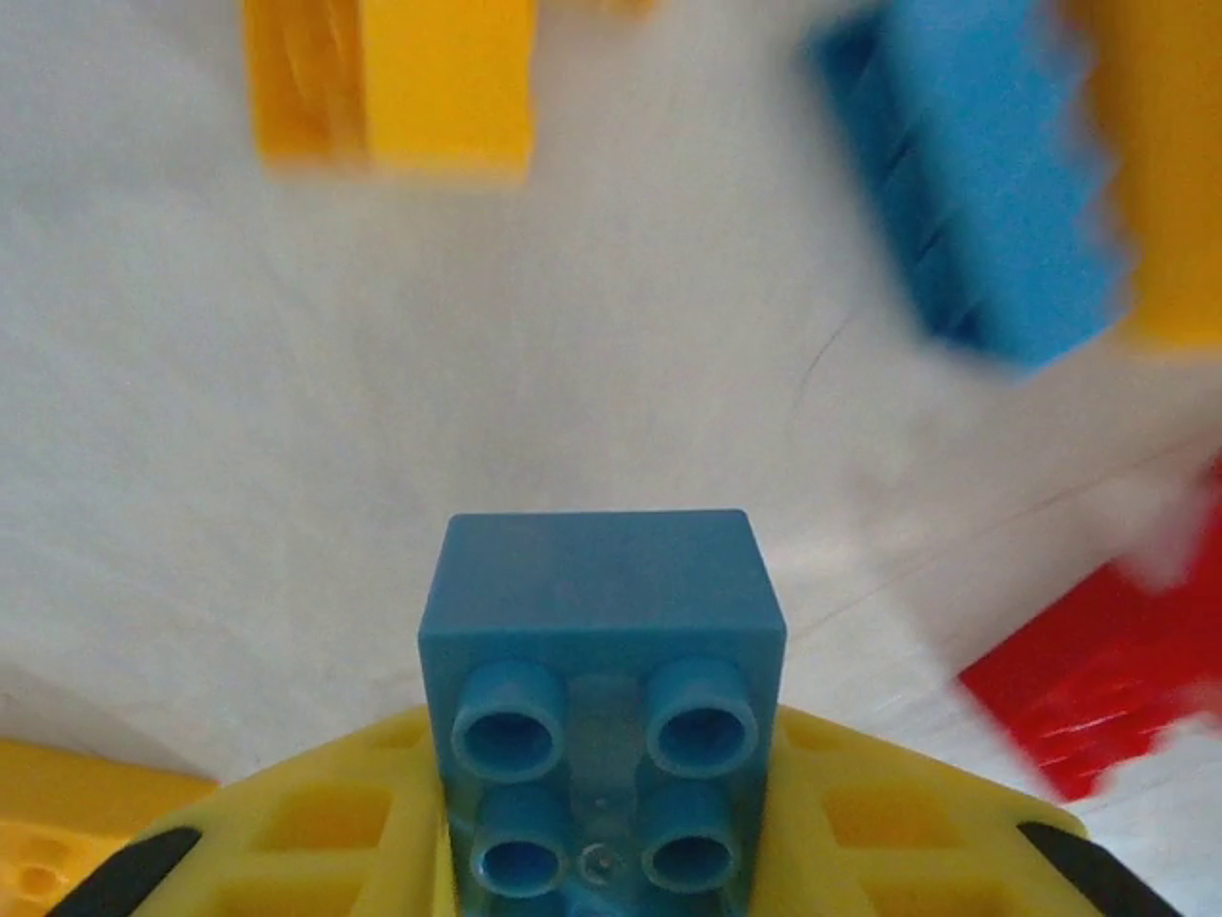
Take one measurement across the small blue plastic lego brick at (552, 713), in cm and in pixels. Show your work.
True size ≈ 3.2 cm
Edges: (430, 713), (774, 713)
Size in the image = 774 - 430 = 344 px
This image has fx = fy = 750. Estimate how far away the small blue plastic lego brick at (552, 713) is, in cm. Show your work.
Depth = focal length · true size / size in the image = 750 · 3.2 / 344 = 7.0 cm
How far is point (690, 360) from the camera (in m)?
0.145
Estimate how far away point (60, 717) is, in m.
0.152
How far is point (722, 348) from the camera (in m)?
0.145
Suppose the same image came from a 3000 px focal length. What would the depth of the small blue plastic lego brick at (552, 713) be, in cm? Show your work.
Depth = focal length · true size / size in the image = 3000 · 3.2 / 344 = 27.9 cm
